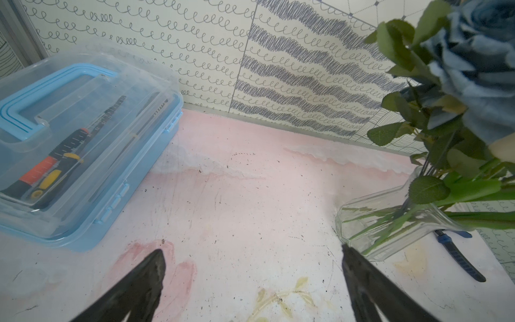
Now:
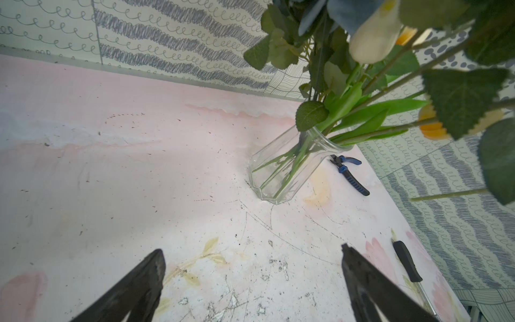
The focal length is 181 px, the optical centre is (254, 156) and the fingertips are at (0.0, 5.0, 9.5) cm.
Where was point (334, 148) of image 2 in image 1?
[451, 225]
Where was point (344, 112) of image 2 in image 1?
[473, 198]
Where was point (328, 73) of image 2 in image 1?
[455, 157]
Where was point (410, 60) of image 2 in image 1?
out of view
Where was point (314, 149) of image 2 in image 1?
[424, 219]
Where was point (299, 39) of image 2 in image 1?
[426, 130]
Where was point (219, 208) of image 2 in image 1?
[309, 249]
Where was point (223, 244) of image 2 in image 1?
[312, 286]
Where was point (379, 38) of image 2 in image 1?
out of view
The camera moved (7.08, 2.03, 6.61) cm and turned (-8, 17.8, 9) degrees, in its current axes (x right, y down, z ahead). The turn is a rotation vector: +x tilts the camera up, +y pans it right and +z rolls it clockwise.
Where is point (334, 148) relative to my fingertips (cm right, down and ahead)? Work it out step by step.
Match in image 1: (451, 225)
Lens distortion: small
With the camera's turn undone = (451, 225) rotated by (8, -17.8, -9) degrees = (358, 166)
Parallax in x = 358 - 334 = 24 px
Pixels from centre = 358 - 254 = 104 px
Depth = (focal length × move right - pixels from centre × move ahead) / parallax = (181 × 7.08 - 104 × 6.61) / 24 = (1281.48 - 687.44) / 24 = 594.04 / 24 = 24.8 cm
Right of the camera = (x - centre x) × depth / focal length = (334 - 254) × 24.8 / 181 = 11.0 cm
Down from the camera = (y - centre y) × depth / focal length = (148 - 156) × 24.8 / 181 = -1.1 cm
Offset = (right, down, depth) - fingertips = (11.0, -1.1, 24.8) - (0.0, 5.0, 9.5) = (11.0, -6.1, 15.3) cm
Between the fingers? no
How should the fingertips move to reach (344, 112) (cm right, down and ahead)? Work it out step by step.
Match in image 1: (473, 198)
Lens distortion: small, but non-square pixels can throw off triangulation
Depth by eye ≈ 19.3 cm
Right of the camera ≈ 9.7 cm
Down from the camera ≈ -4.4 cm
Offset = (right, down, depth) - fingertips = (9.7, -4.4, 19.3) - (0.0, 5.0, 9.5) = (9.7, -9.4, 9.8) cm
Between the fingers? no
